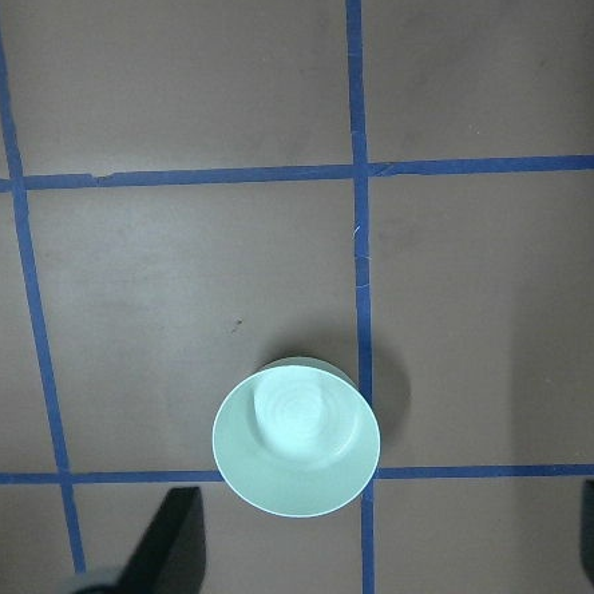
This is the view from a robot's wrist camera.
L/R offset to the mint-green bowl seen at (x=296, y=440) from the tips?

Probably 5.0 centimeters left.

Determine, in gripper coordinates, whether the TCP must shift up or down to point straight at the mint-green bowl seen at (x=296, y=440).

You'd move down.

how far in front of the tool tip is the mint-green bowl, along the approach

Roughly 31.0 centimeters.

